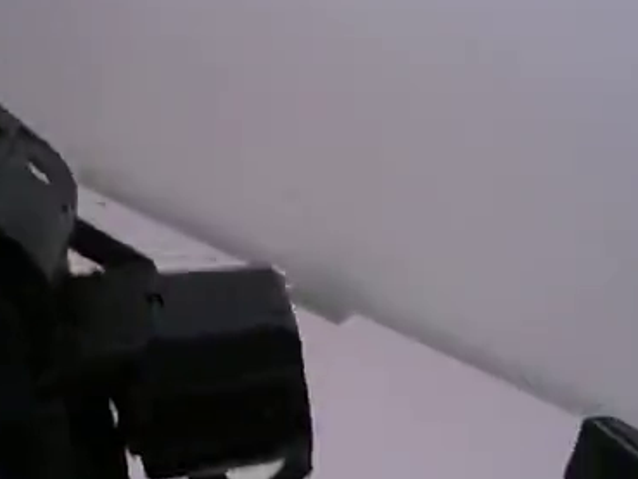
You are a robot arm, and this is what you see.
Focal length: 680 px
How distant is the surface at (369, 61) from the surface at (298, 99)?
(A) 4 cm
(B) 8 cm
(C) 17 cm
(B) 8 cm
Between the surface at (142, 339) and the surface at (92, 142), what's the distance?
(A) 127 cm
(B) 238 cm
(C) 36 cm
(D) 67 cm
(D) 67 cm
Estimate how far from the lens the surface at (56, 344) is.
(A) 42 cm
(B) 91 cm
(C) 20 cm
(C) 20 cm
